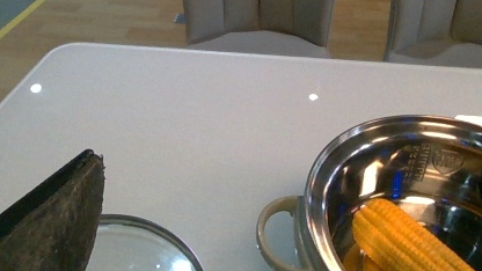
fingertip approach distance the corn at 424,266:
16.2 cm
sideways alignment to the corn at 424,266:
13.4 cm right
